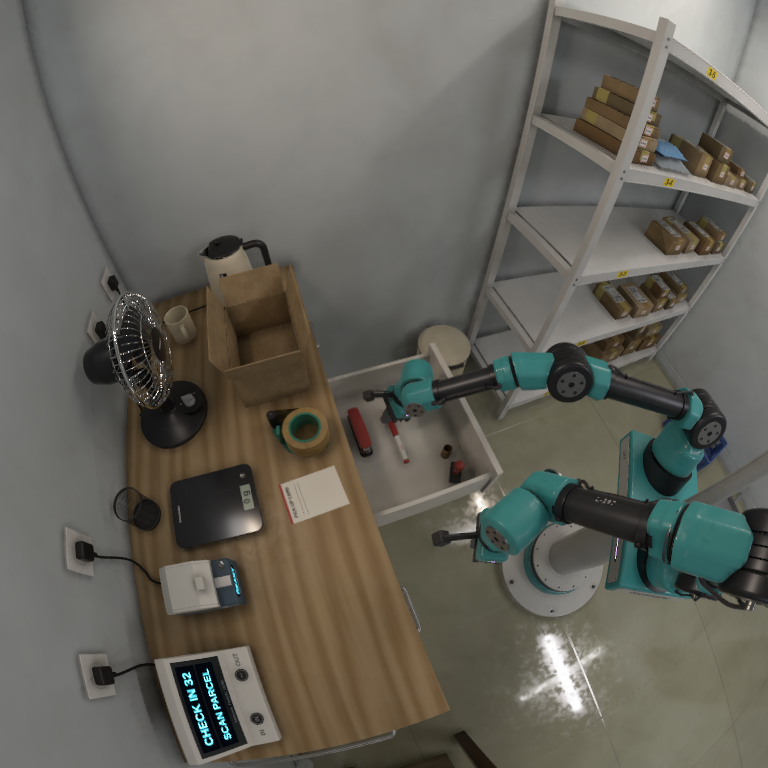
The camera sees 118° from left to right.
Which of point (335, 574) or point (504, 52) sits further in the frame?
point (504, 52)

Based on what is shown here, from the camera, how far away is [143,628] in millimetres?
595

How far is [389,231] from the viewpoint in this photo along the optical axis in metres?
1.30

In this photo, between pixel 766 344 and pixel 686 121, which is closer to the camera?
pixel 686 121

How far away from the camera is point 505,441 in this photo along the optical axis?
183.9 cm

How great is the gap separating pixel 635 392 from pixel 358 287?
3.580 ft

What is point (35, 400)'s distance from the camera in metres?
0.49

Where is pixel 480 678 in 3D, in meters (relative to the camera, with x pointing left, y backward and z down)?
(-0.407, -1.192, 1.241)

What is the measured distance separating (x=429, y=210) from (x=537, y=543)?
4.661 feet

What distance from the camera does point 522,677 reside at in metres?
1.18

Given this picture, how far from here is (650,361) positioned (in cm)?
220.1

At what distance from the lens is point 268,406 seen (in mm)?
936

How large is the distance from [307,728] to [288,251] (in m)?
1.37

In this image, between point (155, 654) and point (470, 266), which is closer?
point (155, 654)

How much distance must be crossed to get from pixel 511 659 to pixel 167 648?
1.36 meters

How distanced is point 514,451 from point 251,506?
1420mm

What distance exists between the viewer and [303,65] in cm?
71.8

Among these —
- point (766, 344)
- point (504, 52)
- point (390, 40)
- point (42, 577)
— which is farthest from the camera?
point (766, 344)

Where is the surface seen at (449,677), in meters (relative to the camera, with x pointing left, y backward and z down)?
(-0.273, -1.200, 1.221)

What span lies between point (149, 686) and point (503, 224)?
72.91 inches

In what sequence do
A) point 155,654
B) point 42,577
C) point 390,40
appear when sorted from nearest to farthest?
1. point 42,577
2. point 155,654
3. point 390,40

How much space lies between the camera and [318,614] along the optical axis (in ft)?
2.17

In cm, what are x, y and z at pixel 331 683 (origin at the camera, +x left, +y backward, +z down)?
(10.6, -57.6, 60.2)
